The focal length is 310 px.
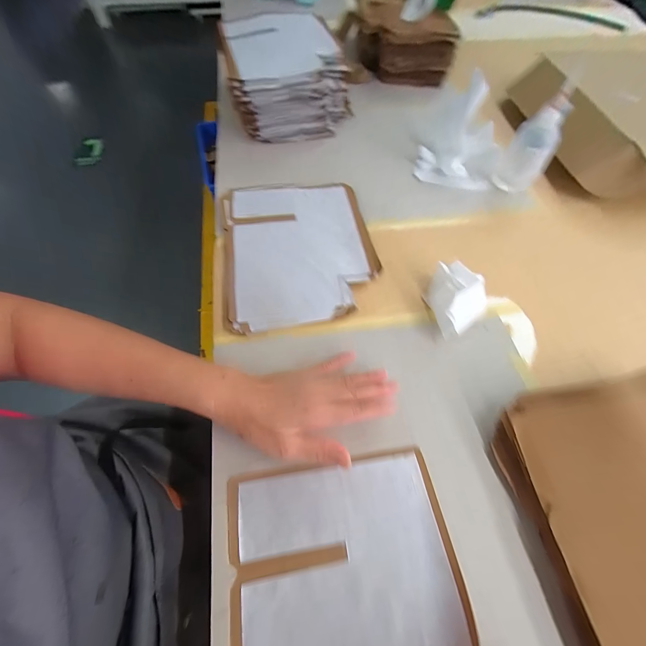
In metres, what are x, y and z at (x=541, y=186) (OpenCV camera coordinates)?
(0.366, -0.229, 0.516)

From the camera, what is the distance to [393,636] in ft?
0.804

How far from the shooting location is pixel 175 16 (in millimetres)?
1784

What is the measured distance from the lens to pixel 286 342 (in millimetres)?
380

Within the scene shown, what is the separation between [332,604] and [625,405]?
30.6cm

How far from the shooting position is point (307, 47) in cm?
54.3

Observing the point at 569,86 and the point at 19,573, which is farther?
the point at 569,86

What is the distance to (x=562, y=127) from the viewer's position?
460mm

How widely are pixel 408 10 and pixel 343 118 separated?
278 millimetres

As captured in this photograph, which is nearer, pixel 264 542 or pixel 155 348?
pixel 264 542

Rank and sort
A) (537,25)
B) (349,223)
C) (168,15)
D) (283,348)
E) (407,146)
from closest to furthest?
(283,348)
(349,223)
(407,146)
(537,25)
(168,15)

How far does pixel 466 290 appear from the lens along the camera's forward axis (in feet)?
1.223

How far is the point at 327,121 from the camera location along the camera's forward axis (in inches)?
22.75

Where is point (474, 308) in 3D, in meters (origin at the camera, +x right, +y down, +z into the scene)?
(0.187, -0.018, 0.380)

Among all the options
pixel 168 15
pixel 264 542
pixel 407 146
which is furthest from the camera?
pixel 168 15

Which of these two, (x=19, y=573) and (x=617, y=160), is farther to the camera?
(x=617, y=160)

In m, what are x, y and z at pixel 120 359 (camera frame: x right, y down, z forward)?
(-0.187, 0.034, 0.284)

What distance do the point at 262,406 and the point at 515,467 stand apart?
10.10 inches

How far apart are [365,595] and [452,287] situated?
12.68 inches

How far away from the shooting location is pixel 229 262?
17.40 inches

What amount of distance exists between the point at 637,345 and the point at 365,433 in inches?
17.03

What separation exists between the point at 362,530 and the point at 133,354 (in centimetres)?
26.9

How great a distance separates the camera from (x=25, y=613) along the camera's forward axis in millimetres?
170
